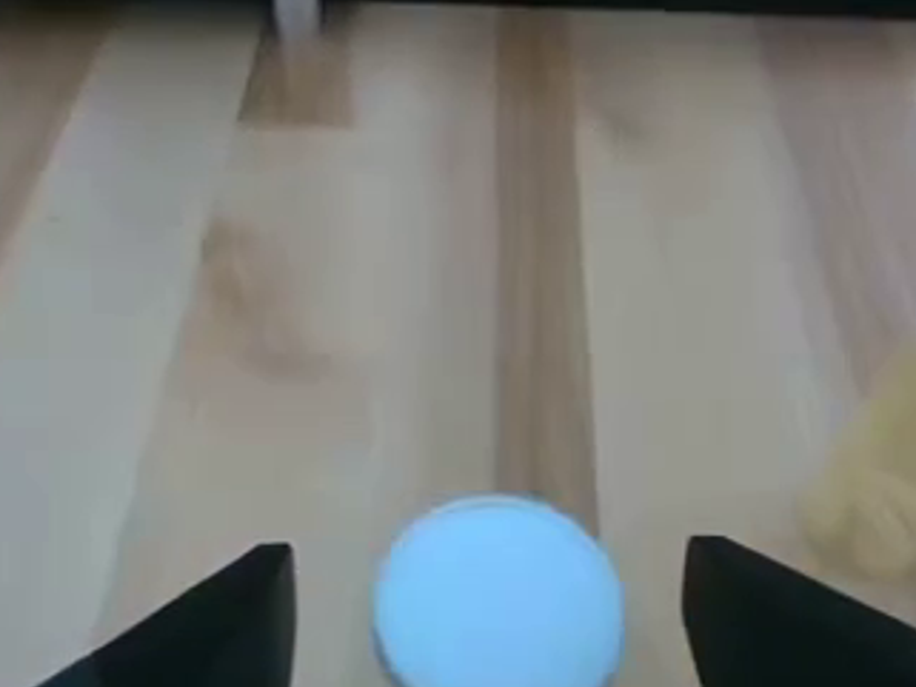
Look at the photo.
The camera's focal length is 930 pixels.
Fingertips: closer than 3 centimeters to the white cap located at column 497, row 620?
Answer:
Yes.
